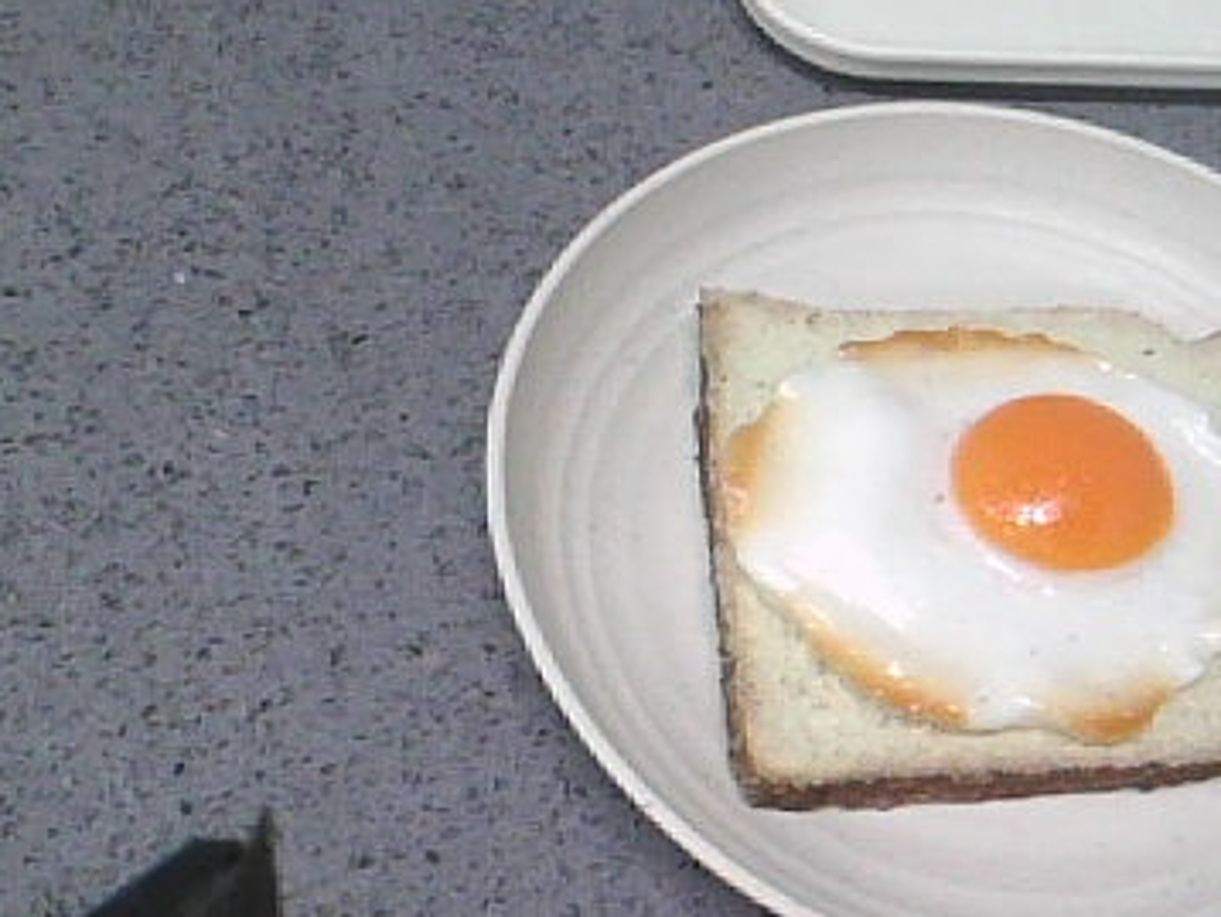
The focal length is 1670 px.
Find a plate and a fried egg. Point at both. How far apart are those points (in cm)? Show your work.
Plate: pixel (1174, 894), depth: about 29.3 cm
Fried egg: pixel (1014, 536), depth: about 30.4 cm
Gap across the image: about 6.8 cm
Depth gap = 30.4 - 29.3 = 1.1 cm
Total distance = sqrt(gap across the image^2 + depth gap^2) = sqrt(6.8^2 + 1.1^2) = 6.9 cm
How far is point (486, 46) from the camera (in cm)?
39.1
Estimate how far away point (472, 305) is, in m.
0.35
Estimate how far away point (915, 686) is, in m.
0.29
